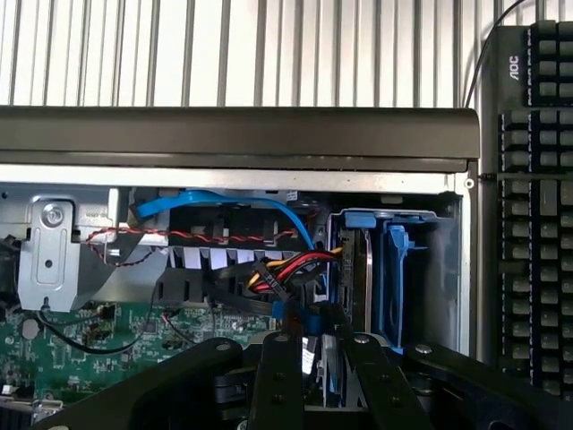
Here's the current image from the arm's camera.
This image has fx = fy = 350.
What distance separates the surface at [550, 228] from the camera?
The camera is 30.5 cm from the surface at [550, 228].
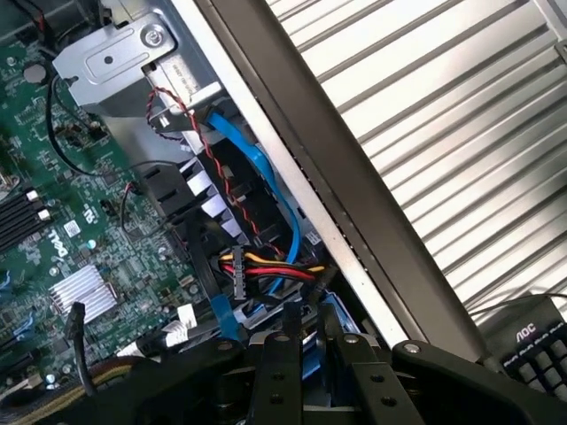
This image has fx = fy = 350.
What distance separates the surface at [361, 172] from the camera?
The camera is 18.6 cm from the surface at [361, 172].
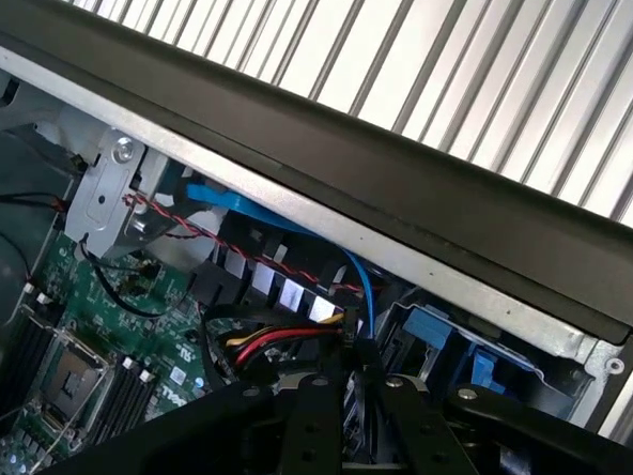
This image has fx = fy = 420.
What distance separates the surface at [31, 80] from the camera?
The camera is 22.5 cm from the surface at [31, 80].
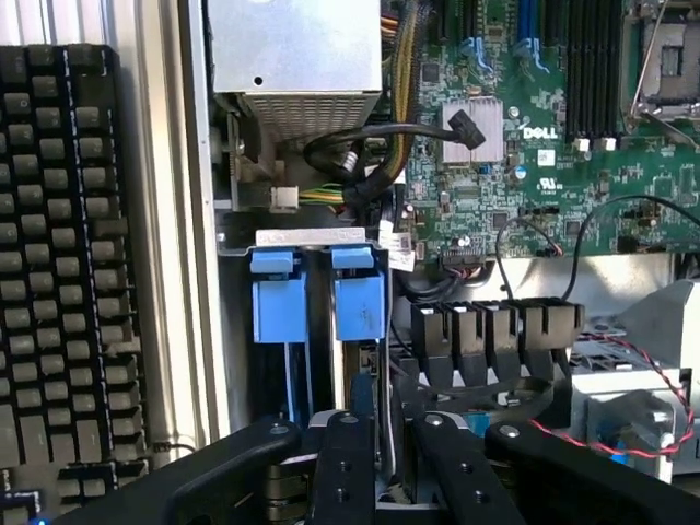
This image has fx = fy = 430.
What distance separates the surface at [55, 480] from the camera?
The camera is 31.2 cm from the surface at [55, 480].
